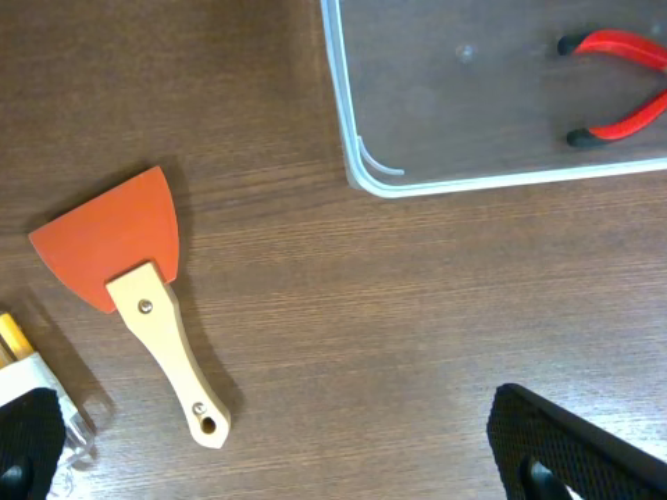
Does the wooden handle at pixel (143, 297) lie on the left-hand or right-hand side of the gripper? left
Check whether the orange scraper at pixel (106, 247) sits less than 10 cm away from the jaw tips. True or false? False
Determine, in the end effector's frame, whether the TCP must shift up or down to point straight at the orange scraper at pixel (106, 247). Down
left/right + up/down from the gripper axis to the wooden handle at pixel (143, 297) Left 8.7 cm, then down 8.3 cm
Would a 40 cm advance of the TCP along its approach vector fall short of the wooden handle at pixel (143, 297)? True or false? False
